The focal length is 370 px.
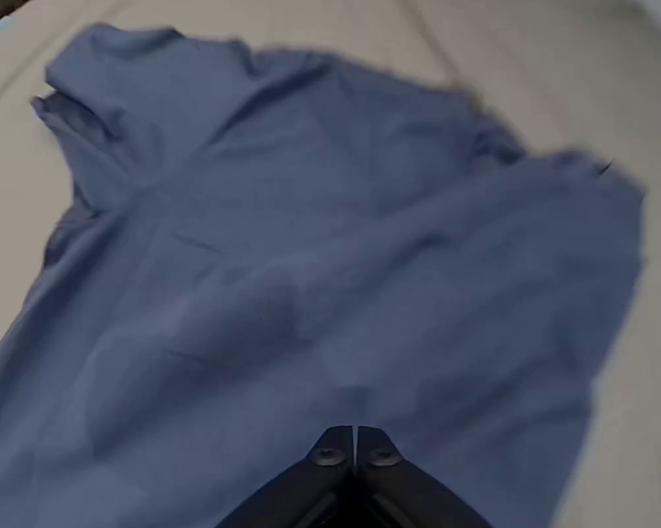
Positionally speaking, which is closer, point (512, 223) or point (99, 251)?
point (99, 251)

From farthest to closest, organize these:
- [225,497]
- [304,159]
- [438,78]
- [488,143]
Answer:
[438,78] > [488,143] > [304,159] > [225,497]

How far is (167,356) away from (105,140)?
151mm

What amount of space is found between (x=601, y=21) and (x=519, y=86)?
1.356 feet

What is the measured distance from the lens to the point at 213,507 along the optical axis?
5.74 inches

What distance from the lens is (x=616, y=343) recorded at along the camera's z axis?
0.670ft

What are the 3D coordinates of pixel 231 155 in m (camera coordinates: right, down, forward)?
(-0.060, -0.065, 0.215)

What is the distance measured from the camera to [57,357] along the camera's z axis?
0.544 feet

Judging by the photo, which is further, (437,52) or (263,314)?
(437,52)

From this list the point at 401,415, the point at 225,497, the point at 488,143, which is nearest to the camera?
the point at 225,497

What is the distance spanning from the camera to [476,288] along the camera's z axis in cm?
20.4

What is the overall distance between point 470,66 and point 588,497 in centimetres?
35.3

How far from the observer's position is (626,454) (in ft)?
0.570

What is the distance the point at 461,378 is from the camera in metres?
0.184

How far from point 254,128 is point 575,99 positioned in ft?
1.063

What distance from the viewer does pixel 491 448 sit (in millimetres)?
173

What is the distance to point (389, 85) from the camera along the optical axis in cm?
26.2

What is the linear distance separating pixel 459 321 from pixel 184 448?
155 mm

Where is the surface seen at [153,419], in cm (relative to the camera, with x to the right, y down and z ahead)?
(-8.6, 7.4, 15.8)

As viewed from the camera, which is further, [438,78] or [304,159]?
[438,78]

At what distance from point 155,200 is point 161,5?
9.31 inches

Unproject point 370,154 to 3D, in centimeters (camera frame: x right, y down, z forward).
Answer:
(2.5, -7.1, 23.4)

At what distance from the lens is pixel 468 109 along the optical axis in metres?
0.264
